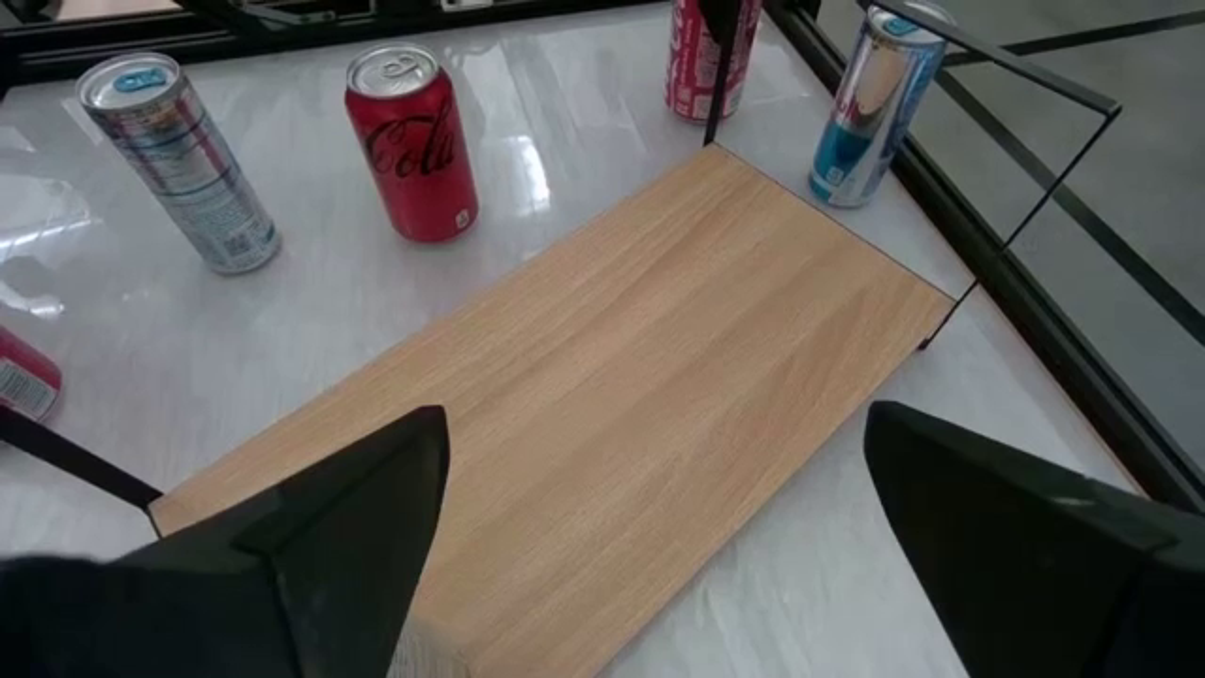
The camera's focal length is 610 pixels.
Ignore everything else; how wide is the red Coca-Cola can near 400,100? approximately 2.4 inches
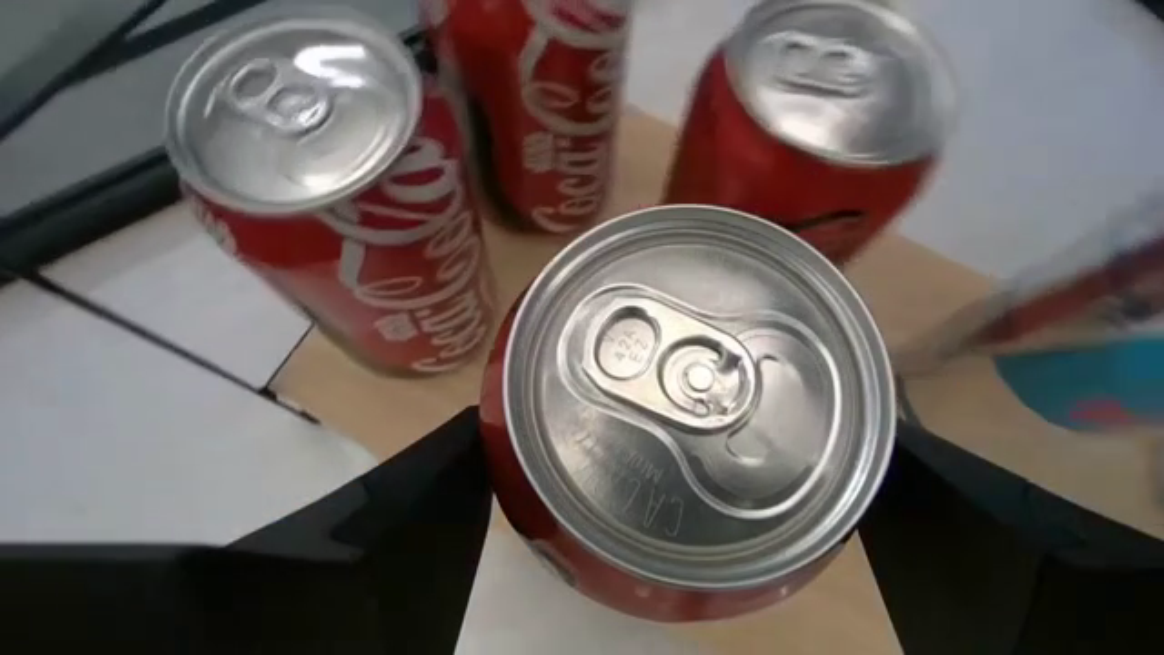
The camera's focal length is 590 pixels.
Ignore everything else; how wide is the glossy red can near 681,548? approximately 2.2 inches
